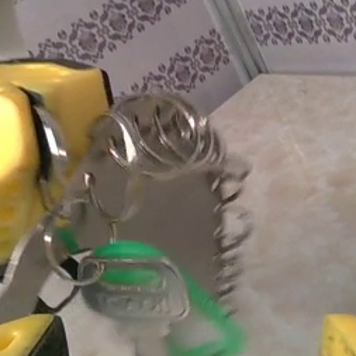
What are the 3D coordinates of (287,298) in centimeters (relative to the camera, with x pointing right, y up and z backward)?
(9.7, -10.6, -49.5)

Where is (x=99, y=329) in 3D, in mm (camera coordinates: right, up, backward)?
(-81, -156, -587)

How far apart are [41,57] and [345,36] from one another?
0.447 meters

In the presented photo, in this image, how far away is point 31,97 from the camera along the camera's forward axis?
0.377 ft

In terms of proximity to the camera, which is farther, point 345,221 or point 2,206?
point 345,221

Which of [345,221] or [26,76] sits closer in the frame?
[26,76]

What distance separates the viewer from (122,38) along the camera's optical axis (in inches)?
34.23

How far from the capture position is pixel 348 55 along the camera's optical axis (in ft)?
2.660

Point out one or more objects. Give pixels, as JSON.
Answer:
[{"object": "key", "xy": [130, 275]}]

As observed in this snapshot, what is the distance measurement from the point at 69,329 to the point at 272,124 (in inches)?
15.04

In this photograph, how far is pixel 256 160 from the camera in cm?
71.6

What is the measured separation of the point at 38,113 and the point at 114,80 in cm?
77.7

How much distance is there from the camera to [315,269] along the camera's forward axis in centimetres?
50.6

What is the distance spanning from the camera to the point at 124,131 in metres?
0.124

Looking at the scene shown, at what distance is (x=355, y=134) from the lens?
0.654 meters

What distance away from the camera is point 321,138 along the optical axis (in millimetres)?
685

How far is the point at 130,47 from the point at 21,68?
740 mm

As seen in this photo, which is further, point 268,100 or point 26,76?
point 268,100
